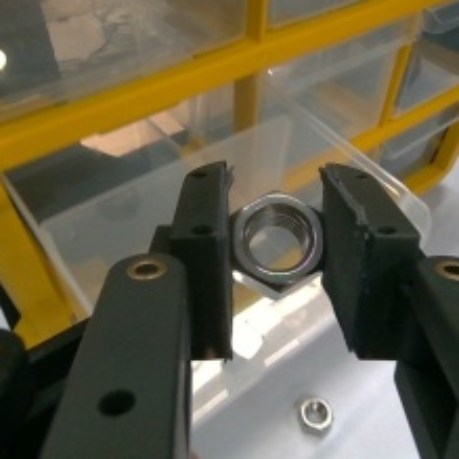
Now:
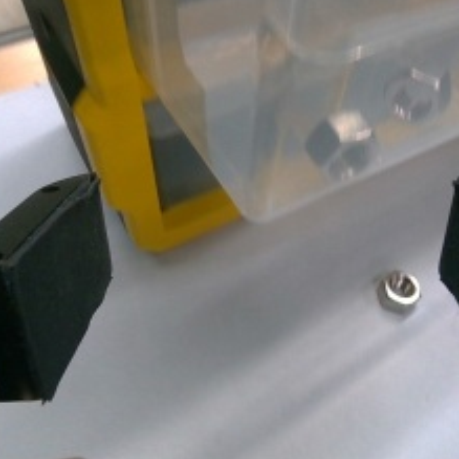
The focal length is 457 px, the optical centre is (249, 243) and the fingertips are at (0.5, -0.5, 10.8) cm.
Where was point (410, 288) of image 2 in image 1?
[324, 413]
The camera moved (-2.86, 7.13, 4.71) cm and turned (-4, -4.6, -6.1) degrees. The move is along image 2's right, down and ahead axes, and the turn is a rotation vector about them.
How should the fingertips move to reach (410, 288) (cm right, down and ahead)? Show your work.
Same point in image 1: (324, 413)
Lens distortion: small
Without the rotation = (324, 413) rotated by (4, 4.6, 6.1) degrees = (343, 389)
Disparity in y = 389 - 288 = 101 px
Pixels from centre = 389 - 243 = 146 px
Depth = (focal length × move down - pixels from centre × move ahead) / disparity = (457 × 7.13 - 146 × 4.71) / 101 = (3258.41 - 687.66) / 101 = 2570.75 / 101 = 25.5 cm
Right of the camera = (x - centre x) × depth / focal length = (410 - 249) × 25.5 / 457 = 9.0 cm
Down from the camera = (y - centre y) × depth / focal length = (288 - 243) × 25.5 / 457 = 2.5 cm
From the fingertips = (right, down, depth) - fingertips = (9.0, 2.5, 25.5) - (0.5, -0.5, 10.8) = (8.5, 3.0, 14.7) cm
Between the fingers? no
